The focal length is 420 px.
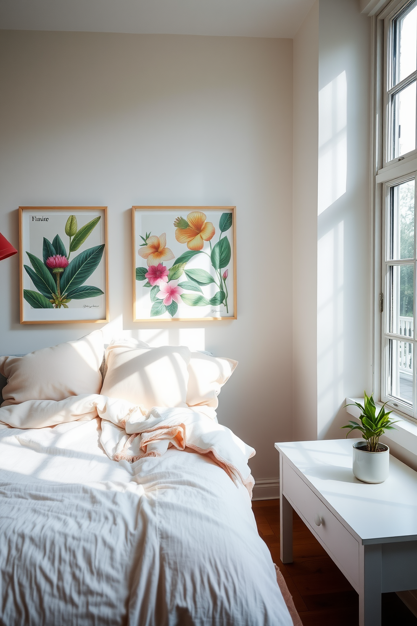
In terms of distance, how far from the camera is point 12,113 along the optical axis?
2.53m

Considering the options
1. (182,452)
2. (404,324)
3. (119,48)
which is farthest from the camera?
(119,48)

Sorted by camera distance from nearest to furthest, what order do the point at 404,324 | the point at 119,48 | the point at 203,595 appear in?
the point at 203,595, the point at 404,324, the point at 119,48

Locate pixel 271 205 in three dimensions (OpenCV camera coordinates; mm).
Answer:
(403, -687, 2707)

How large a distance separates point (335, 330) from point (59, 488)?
1.57 meters

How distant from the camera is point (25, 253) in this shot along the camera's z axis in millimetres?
2547

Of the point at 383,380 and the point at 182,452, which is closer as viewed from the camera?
the point at 182,452

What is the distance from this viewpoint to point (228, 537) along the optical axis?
115cm

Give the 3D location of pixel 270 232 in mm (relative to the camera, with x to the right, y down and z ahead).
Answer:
(396, -517, 2715)

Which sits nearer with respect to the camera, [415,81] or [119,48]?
[415,81]

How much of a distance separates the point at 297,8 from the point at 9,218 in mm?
2035

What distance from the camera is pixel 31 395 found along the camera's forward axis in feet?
7.02

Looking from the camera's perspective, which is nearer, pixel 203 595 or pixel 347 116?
pixel 203 595

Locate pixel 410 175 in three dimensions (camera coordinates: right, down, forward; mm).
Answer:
(916, -624, 1932)

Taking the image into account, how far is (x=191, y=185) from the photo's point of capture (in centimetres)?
264

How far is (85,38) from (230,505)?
8.78 feet

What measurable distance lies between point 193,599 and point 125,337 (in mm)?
1691

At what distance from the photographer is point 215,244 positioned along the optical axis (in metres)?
2.66

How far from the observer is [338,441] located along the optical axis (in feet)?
6.96

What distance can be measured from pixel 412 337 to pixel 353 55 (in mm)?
1493

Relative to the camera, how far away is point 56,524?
46.0 inches

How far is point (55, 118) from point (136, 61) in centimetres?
60

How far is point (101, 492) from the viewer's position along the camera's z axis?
1331 mm
